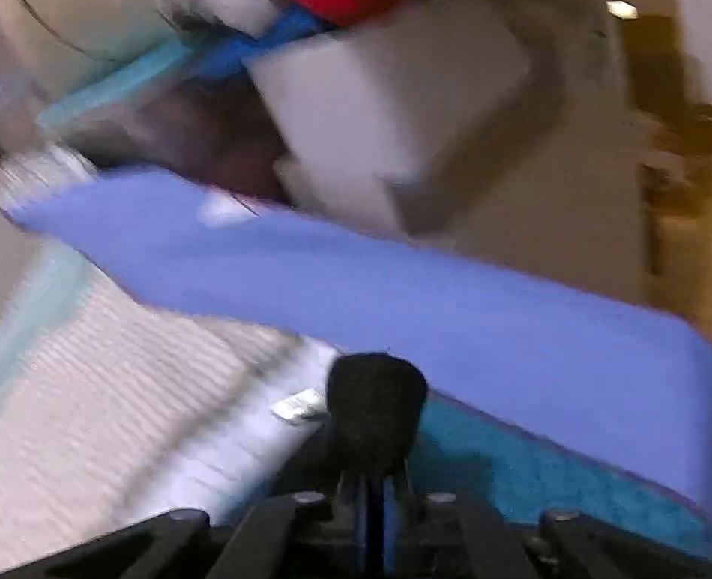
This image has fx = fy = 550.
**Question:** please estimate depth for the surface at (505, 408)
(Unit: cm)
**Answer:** 20 centimeters.

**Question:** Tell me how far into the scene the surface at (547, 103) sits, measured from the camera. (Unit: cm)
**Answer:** It's about 42 centimeters away.

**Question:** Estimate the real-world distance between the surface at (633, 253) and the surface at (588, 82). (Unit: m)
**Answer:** I'd say 0.27 meters.

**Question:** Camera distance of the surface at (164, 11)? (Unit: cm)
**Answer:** About 37 centimeters from the camera.

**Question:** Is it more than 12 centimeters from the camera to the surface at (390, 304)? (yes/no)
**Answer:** Yes.

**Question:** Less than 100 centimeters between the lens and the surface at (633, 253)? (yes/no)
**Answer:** Yes.

